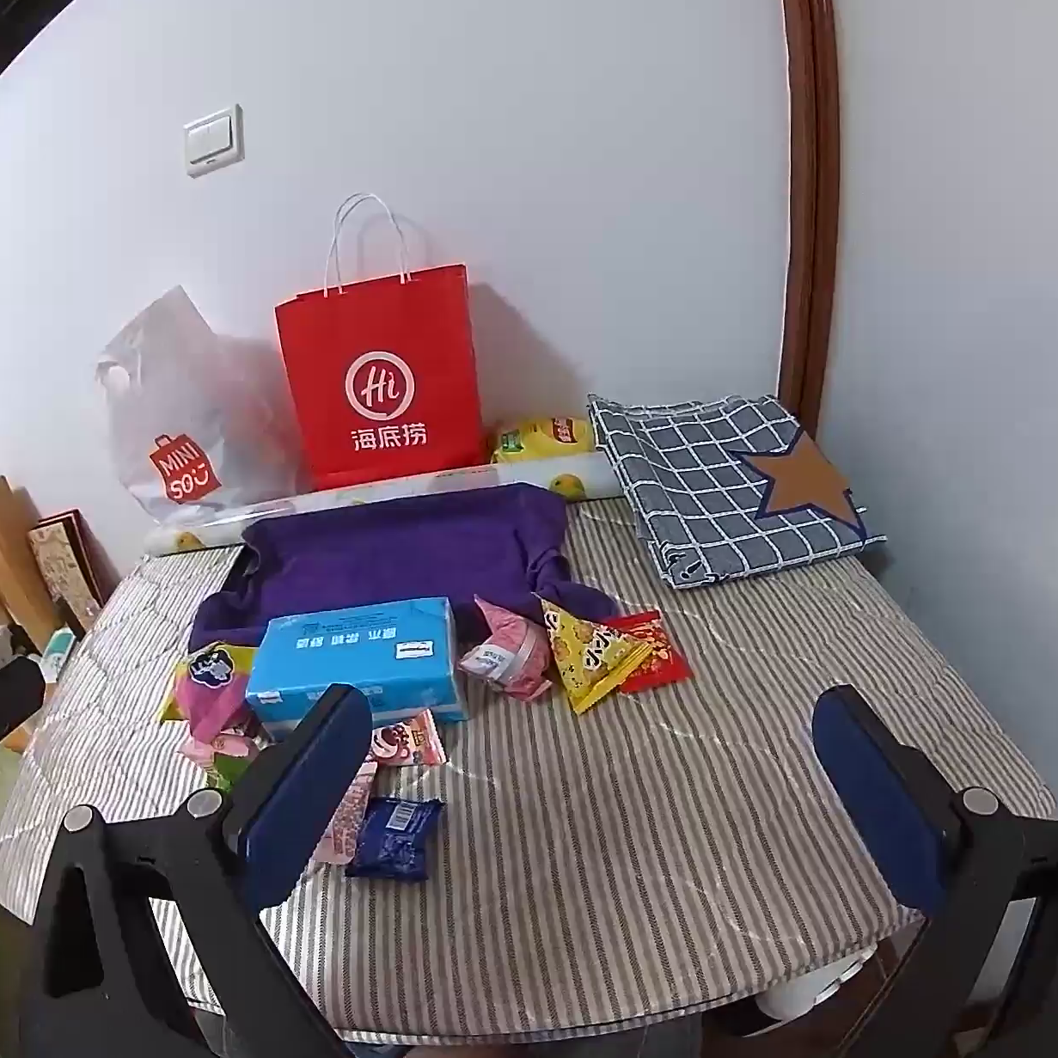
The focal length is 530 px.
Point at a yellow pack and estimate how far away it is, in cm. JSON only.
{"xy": [595, 656], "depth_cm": 37.6}
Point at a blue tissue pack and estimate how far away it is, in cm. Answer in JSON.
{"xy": [394, 652], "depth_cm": 34.0}
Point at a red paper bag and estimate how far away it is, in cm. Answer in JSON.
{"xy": [376, 357], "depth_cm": 54.2}
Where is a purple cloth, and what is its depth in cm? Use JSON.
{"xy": [490, 543], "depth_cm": 54.6}
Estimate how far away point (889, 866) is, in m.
0.068
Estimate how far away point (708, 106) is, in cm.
51.7
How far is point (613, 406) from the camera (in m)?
0.637
